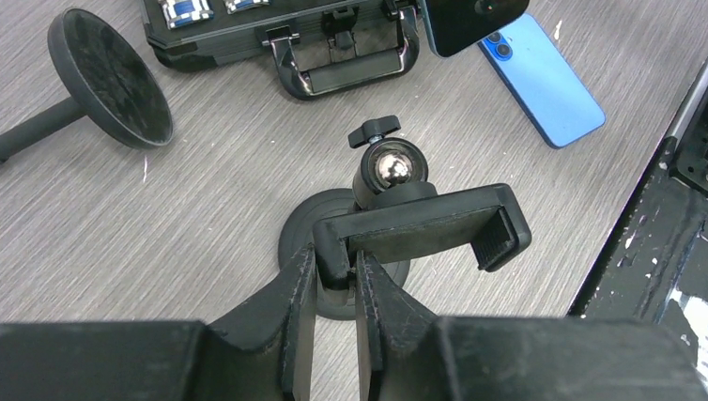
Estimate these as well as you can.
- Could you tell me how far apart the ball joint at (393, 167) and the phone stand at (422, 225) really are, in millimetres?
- 32 mm.
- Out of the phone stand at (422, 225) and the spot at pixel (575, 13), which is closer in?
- The phone stand at (422, 225).
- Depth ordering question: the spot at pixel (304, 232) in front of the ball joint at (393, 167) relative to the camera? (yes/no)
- No.
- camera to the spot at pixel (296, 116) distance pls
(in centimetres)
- 38.3 cm.
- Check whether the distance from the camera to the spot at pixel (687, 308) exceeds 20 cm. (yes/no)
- Yes.
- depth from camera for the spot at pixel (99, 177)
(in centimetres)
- 34.3 cm.
